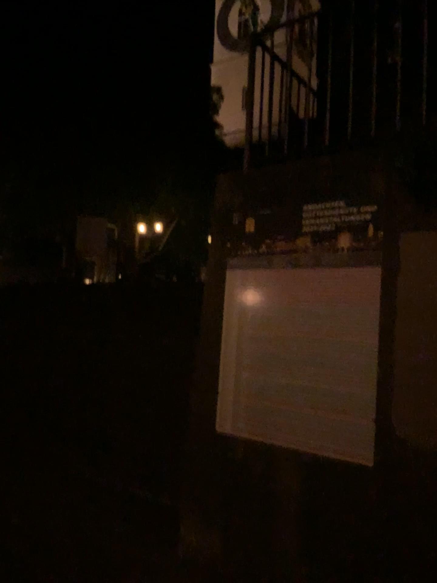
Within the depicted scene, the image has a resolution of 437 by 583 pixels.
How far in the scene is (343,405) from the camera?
7.77ft

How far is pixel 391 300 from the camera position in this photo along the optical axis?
2271 millimetres

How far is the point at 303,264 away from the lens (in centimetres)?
257

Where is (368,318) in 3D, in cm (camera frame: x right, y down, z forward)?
(72, 16, 233)

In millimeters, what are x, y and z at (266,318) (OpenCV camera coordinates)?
(266, 184, 2674)

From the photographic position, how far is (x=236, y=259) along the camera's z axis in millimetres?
2826

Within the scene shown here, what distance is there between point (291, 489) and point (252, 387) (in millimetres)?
550

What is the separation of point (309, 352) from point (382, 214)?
0.77m

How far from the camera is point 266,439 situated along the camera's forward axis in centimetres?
261

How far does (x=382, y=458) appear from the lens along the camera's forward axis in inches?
88.0

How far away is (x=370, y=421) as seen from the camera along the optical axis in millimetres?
2281

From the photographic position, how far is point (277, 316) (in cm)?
263

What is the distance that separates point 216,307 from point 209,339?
194 millimetres

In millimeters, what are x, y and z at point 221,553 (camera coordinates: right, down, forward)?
(17, 1487, 2717)

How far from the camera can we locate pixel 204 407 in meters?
2.89
